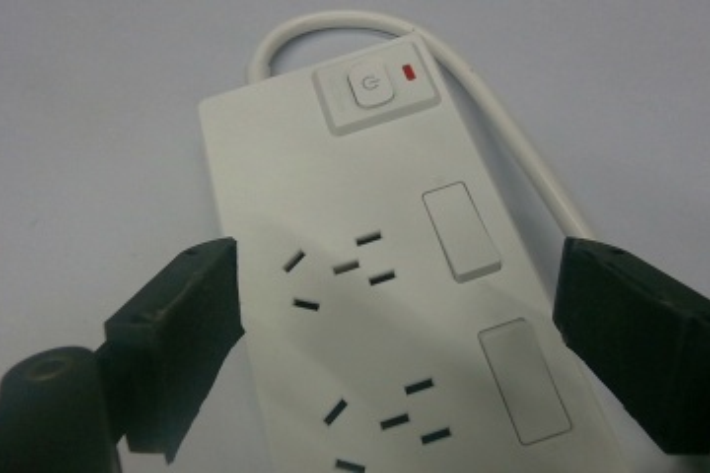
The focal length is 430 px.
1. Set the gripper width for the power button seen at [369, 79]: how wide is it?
13 millimeters.
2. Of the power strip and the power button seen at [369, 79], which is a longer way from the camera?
The power button.
